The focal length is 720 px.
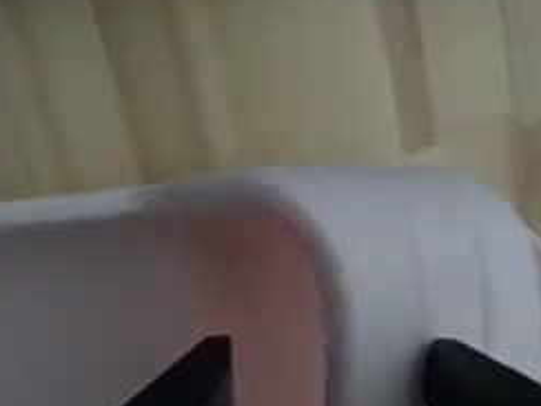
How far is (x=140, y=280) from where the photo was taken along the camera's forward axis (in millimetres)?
125

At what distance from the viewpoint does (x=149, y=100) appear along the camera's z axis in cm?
13.4

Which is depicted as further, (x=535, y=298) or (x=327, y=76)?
(x=327, y=76)

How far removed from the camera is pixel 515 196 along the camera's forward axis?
204 mm

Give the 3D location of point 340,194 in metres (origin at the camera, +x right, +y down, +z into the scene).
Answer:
(0.010, -0.001, 0.102)

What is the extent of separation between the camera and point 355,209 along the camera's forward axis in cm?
10.2

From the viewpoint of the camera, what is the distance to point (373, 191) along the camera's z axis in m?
0.11

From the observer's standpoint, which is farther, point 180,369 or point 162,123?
point 162,123

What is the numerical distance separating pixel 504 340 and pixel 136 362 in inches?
2.54

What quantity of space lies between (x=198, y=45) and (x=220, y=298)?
49mm

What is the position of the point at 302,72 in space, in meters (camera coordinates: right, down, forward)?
(0.007, -0.028, 0.156)

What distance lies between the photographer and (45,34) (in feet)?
0.40

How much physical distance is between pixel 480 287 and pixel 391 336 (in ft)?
0.09

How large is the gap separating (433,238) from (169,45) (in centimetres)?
6.2

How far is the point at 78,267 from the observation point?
118 mm

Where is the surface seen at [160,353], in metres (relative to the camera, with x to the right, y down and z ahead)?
(-0.020, 0.027, 0.129)

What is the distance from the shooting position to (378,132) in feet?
0.56

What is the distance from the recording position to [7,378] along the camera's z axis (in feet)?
0.37

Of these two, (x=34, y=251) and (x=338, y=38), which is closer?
(x=34, y=251)

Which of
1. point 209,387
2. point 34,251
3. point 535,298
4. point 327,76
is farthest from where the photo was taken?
point 327,76

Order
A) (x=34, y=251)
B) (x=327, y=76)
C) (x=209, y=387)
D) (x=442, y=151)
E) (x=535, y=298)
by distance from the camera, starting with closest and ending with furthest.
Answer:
1. (x=209, y=387)
2. (x=34, y=251)
3. (x=535, y=298)
4. (x=327, y=76)
5. (x=442, y=151)

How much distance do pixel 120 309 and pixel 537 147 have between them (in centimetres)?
14.0

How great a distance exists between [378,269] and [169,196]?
0.103 ft
